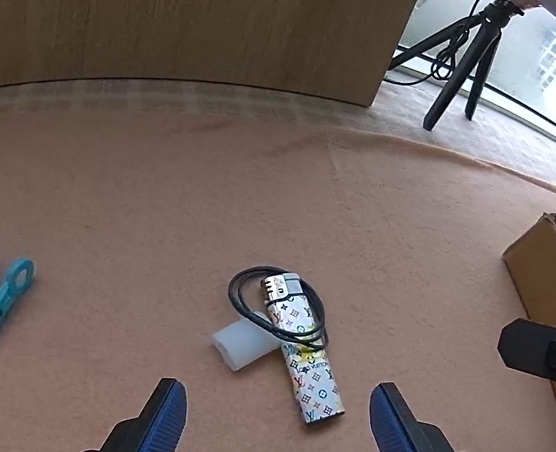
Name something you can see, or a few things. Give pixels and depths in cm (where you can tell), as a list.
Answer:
- tripod [491,19]: 35.1 cm
- black hair tie [277,313]
- patterned white lighter [310,365]: 18.7 cm
- small white tube [240,347]: 18.2 cm

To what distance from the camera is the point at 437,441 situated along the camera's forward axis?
0.08m

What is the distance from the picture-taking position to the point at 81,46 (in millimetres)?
268

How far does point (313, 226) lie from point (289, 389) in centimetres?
11.4

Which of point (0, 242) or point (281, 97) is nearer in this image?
point (0, 242)

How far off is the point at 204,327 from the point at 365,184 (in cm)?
18.0

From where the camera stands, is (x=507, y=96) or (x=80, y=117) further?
(x=507, y=96)

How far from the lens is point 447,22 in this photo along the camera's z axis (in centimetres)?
47.1

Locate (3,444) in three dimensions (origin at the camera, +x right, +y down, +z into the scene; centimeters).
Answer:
(-13.1, 9.6, 12.0)

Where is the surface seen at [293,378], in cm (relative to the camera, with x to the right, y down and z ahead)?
(0.8, 7.8, 18.2)

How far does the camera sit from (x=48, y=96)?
0.27 metres

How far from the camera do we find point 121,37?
0.904 feet

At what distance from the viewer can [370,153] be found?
1.096 feet

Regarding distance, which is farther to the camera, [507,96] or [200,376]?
[507,96]

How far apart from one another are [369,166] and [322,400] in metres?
0.21

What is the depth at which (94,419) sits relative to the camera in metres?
0.14

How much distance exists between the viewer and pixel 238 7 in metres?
0.29

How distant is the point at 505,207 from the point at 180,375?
0.38 m
